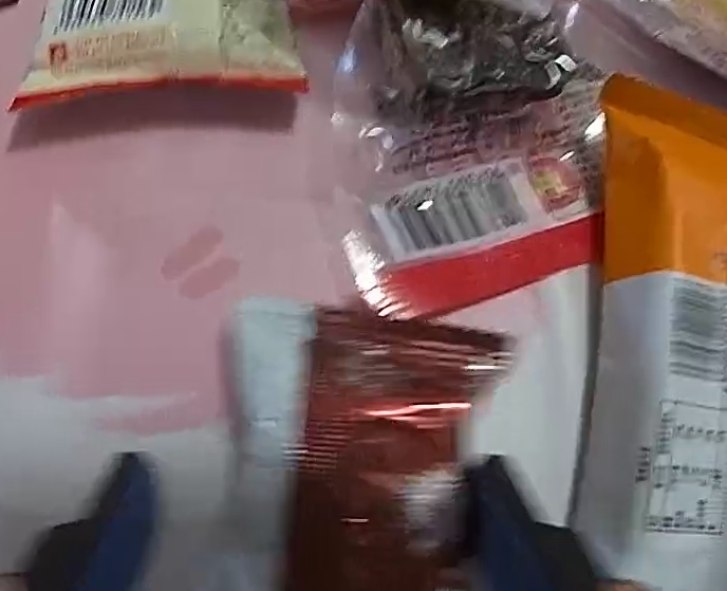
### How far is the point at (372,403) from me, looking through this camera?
It's roughly 11.6 cm from the lens.

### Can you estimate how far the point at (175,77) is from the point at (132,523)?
About 9.6 cm.

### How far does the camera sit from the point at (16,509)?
11.6 cm from the camera.

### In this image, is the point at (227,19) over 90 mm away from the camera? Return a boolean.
true

